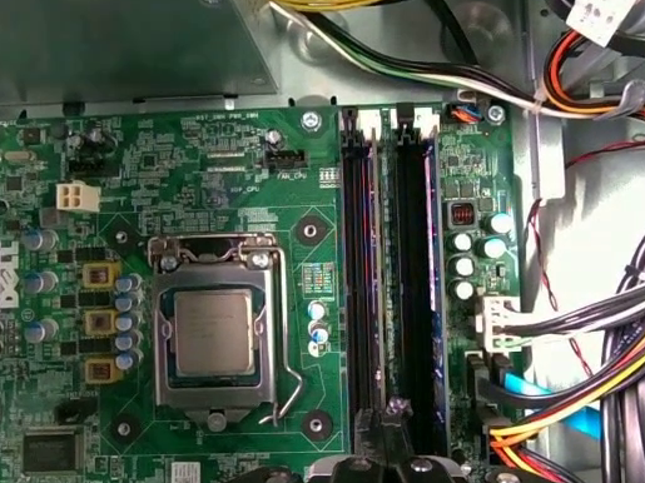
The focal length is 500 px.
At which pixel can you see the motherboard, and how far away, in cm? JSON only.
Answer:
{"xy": [202, 169], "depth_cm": 20.0}

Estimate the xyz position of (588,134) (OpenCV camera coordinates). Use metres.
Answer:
(0.112, -0.045, 0.202)

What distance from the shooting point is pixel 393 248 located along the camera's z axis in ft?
0.625

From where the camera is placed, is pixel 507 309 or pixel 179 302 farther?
pixel 179 302

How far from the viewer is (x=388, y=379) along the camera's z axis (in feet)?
0.619

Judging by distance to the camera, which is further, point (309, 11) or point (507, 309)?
point (309, 11)

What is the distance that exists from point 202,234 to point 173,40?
0.071 meters

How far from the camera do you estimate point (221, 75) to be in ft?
0.615

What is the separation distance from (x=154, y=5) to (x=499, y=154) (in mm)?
131

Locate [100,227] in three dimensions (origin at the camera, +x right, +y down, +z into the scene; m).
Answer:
(-0.088, -0.006, 0.202)

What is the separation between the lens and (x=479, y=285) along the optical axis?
0.186m

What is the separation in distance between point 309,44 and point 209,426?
0.521 feet

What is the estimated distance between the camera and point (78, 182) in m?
0.200

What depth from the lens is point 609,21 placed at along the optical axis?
4.82 inches

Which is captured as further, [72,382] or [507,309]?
[72,382]

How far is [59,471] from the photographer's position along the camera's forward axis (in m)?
0.196

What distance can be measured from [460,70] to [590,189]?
76mm

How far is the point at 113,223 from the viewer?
0.661ft
